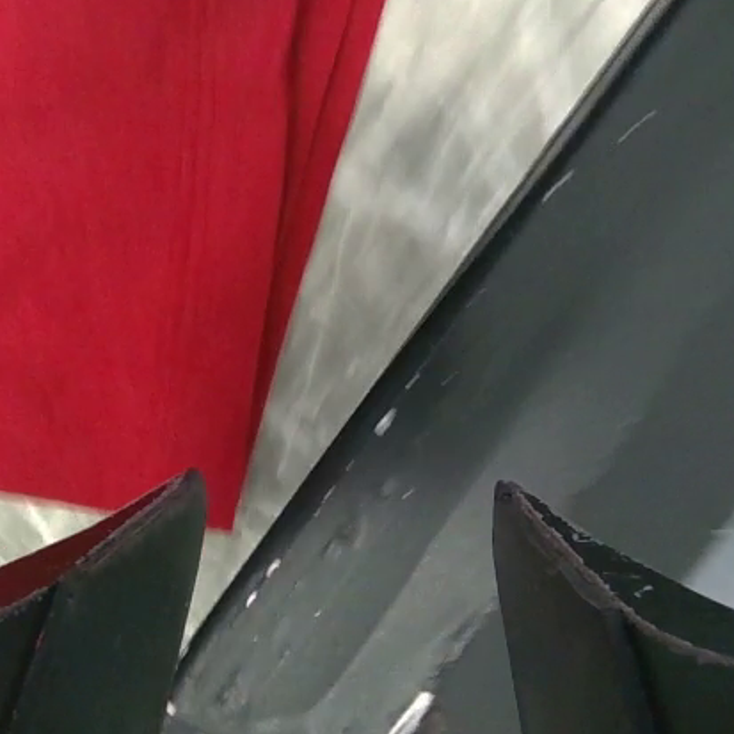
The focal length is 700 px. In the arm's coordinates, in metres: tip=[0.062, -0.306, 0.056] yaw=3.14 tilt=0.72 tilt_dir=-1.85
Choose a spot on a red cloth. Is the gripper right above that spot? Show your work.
Red cloth: pixel (70, 175)
Going straight down, the gripper lands at: (315, 443)
Gap right in the image ≈ -0.058 m
Gap up in the image ≈ 0.069 m
Image right, in the arm's axes = (cos(yaw), sin(yaw)) = (cos(3.14), sin(3.14)) = (-1.000, 0.002)
Image up, in the arm's axes = (-sin(yaw), cos(yaw)) = (-0.002, -1.000)
Move = gap right · image right + gap up · image up = -0.058 · (-1.000, 0.002) + 0.069 · (-0.002, -1.000) = (0.058, -0.069) m
New position = tip + move = (0.062, -0.306) + (0.058, -0.069) = (0.120, -0.375) m
Distance to move = √(0.058² + (-0.069)²) = 0.090 m
Lined up (within 0.02 m)? 0.090 ≥ 0.02, so no
